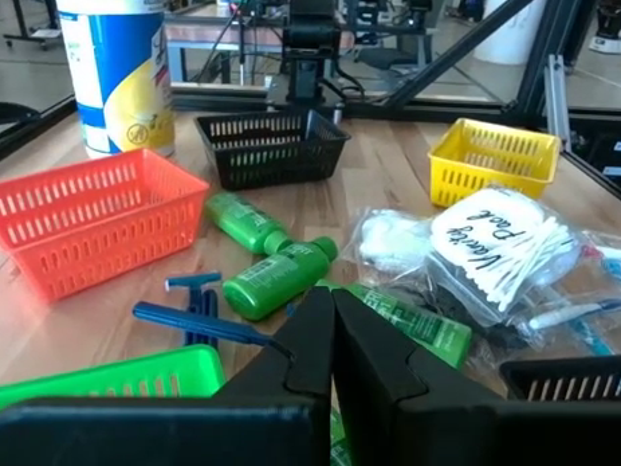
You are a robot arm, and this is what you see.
Q1. How far apart, point to point, are the point at (243, 423) and the point at (538, 308)? Answer in cm. Roughly is fine.
A1. 32

Q2. Figure out whether the white packet at (495, 243) or the point at (440, 67) is nearer the camera.
A2. white packet at (495, 243)

Q3. What's the distance to the point at (215, 322) from the camera position? Answer in cm. Roughly is fine.
A3. 28

Q4. Which is closer to where the photo was taken from, the point at (216, 454) or the point at (313, 144)?
A4. point at (216, 454)

